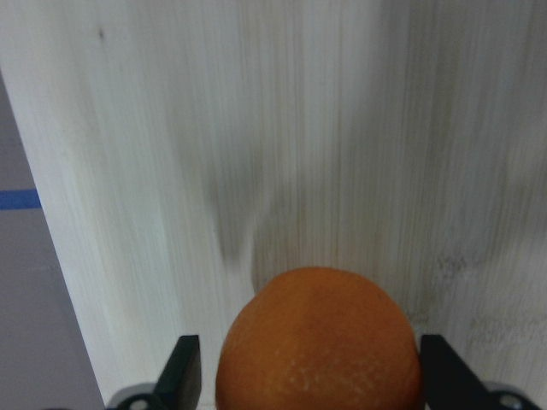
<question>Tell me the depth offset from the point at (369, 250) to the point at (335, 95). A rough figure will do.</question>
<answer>Approximately -1 in.</answer>
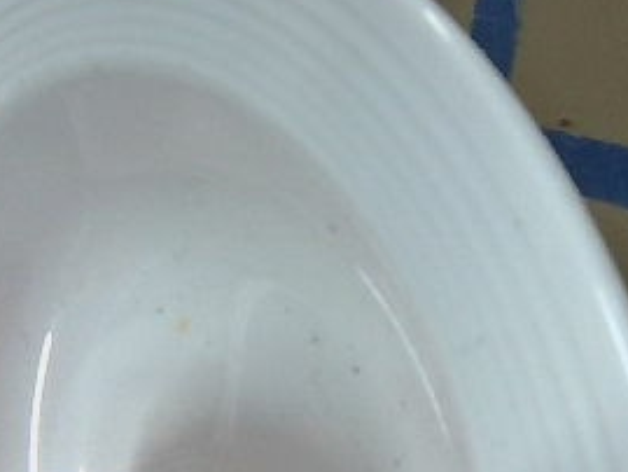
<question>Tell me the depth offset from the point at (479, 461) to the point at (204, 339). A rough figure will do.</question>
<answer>Approximately 3 in.</answer>
